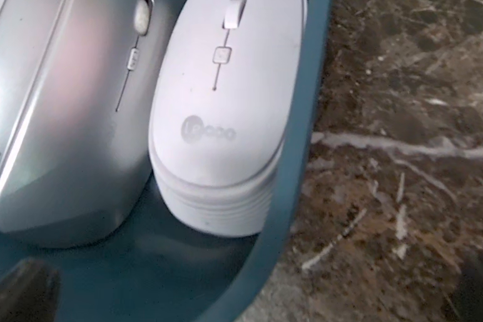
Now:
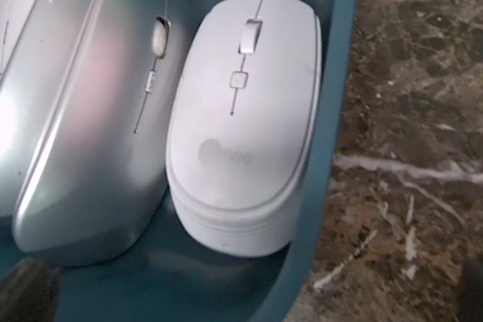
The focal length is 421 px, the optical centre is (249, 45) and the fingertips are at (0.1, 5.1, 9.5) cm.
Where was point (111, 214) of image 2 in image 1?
[93, 196]
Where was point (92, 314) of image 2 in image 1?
[73, 297]
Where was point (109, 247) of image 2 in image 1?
[92, 230]
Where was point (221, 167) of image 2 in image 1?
[204, 143]
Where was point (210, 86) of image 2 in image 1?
[193, 62]
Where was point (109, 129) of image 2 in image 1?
[90, 107]
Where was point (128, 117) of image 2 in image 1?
[109, 95]
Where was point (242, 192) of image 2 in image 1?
[225, 169]
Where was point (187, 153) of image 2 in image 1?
[169, 131]
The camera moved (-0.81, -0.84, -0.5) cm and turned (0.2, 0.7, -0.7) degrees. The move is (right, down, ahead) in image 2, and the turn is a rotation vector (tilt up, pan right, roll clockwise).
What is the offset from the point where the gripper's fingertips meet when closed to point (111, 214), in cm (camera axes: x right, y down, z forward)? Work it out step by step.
Same point in image 1: (93, 196)
Lens distortion: small
With the camera's turn undone = (93, 196) rotated by (-0.2, -0.7, 0.7) degrees = (85, 196)
Disparity in x = 85 - 111 = -26 px
Pixels from centre = 85 - 249 = -164 px
Depth = (focal length × move right - pixels from centre × move ahead) / disparity = (421 × (-0.81) - (-164) × (-0.5)) / (-26) = (-341.01 - 82) / (-26) = -423.01 / (-26) = 16.3 cm
Right of the camera ≈ -5.4 cm
Down from the camera ≈ 6.1 cm
From the fingertips = (right, down, depth) - fingertips = (-5.4, 6.1, 16.3) - (0.1, 5.1, 9.5) = (-5.5, 1.0, 6.8) cm
Between the fingers? no
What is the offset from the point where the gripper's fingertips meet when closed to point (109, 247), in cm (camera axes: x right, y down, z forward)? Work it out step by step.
Same point in image 1: (92, 230)
Lens distortion: small
With the camera's turn undone = (92, 230) rotated by (-0.2, -0.7, 0.7) degrees = (84, 231)
Disparity in x = 84 - 109 = -25 px
Pixels from centre = 84 - 249 = -165 px
Depth = (focal length × move right - pixels from centre × move ahead) / disparity = (421 × (-0.81) - (-165) × (-0.5)) / (-25) = (-341.01 - 82.5) / (-25) = -423.51 / (-25) = 16.9 cm
Right of the camera ≈ -5.7 cm
Down from the camera ≈ 7.6 cm
From the fingertips = (right, down, depth) - fingertips = (-5.7, 7.6, 16.9) - (0.1, 5.1, 9.5) = (-5.8, 2.5, 7.4) cm
Between the fingers? no
